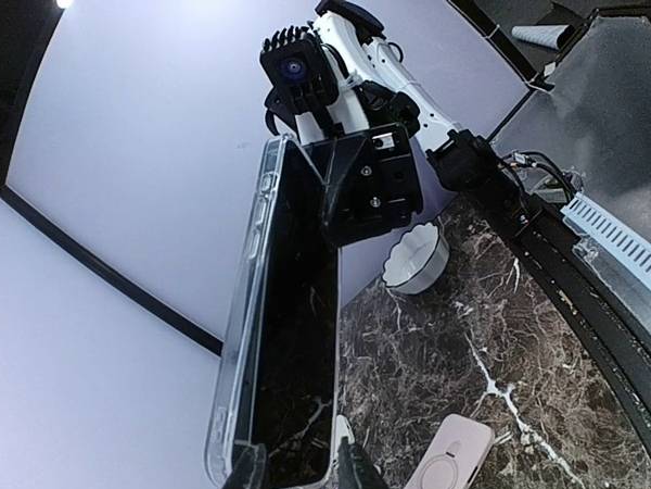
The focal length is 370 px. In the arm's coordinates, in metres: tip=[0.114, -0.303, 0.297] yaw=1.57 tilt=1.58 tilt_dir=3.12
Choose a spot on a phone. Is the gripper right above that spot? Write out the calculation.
Phone: pixel (459, 448)
Going straight down, the gripper lands: below the image
Gap right in the image ≈ -0.076 m
Gap up in the image ≈ 0.172 m
Image right, in the arm's axes = (cos(yaw), sin(yaw)) = (cos(1.57), sin(1.57)) = (0.001, 1.000)
Image up, in the arm's axes = (-sin(yaw), cos(yaw)) = (-1.000, 0.001)
Move = gap right * image right + gap up * image up = -0.076 * (0.001, 1.000) + 0.172 * (-1.000, 0.001) = (-0.172, -0.076) m
Goal = tip + move = (0.114, -0.303) + (-0.172, -0.076) = (-0.058, -0.379) m
Length of the move = sqrt((-0.172)^2 + (-0.076)^2) = 0.188 m
Lined up (within 0.02 m)? 0.188 >= 0.02, so no
